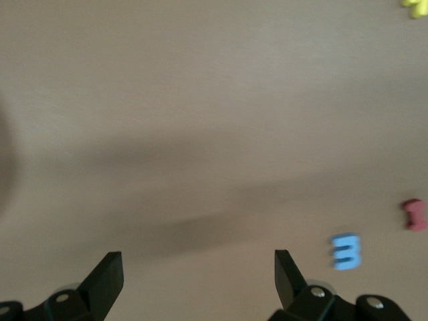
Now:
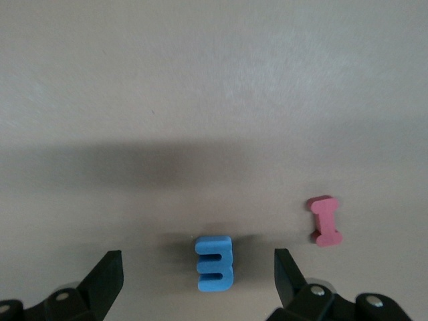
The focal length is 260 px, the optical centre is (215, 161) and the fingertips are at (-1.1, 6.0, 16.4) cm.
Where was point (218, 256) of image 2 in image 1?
[347, 247]
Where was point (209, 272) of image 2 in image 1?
[344, 257]
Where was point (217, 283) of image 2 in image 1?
[349, 263]
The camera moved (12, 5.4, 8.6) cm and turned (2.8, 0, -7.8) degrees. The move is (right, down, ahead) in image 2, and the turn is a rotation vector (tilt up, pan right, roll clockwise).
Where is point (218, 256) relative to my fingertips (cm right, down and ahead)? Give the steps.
Same point in image 1: (347, 247)
Lens distortion: small
Corrected for the turn = (347, 247) rotated by (-2.8, 0, 7.8) degrees = (336, 279)
Shift in x = 336 - 218 = 118 px
Pixels from centre = 336 - 215 = 121 px
Depth = (focal length * move right - pixels from centre * move ahead) / shift = (260 * 12 - 121 * 8.6) / 118 = (3120 - 1040.6) / 118 = 2079.4 / 118 = 17.6 cm
Right of the camera = (x - centre x) * depth / focal length = (218 - 215) * 17.6 / 260 = 0.2 cm
Down from the camera = (y - centre y) * depth / focal length = (256 - 161) * 17.6 / 260 = 6.4 cm
Offset = (right, down, depth) - fingertips = (0.2, 6.4, 17.6) - (-1.1, 6.0, 16.4) = (1.3, 0.4, 1.2) cm
Between the fingers? maybe
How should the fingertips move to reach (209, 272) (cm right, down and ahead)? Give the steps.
Same point in image 1: (344, 257)
Lens distortion: small
Corrected for the turn = (344, 257) rotated by (-2.8, 0, 7.8) degrees = (331, 289)
Shift in x = 331 - 209 = 122 px
Pixels from centre = 331 - 215 = 116 px
Depth = (focal length * move right - pixels from centre * move ahead) / shift = (260 * 12 - 116 * 8.6) / 122 = (3120 - 997.6) / 122 = 2122.4 / 122 = 17.4 cm
Right of the camera = (x - centre x) * depth / focal length = (209 - 215) * 17.4 / 260 = -0.4 cm
Down from the camera = (y - centre y) * depth / focal length = (272 - 161) * 17.4 / 260 = 7.4 cm
Offset = (right, down, depth) - fingertips = (-0.4, 7.4, 17.4) - (-1.1, 6.0, 16.4) = (0.7, 1.4, 1.0) cm
Between the fingers? maybe
